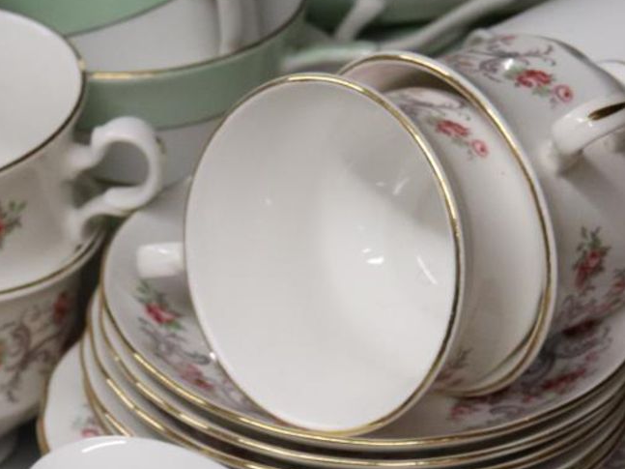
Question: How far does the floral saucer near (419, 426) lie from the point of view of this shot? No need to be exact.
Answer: ~81 cm

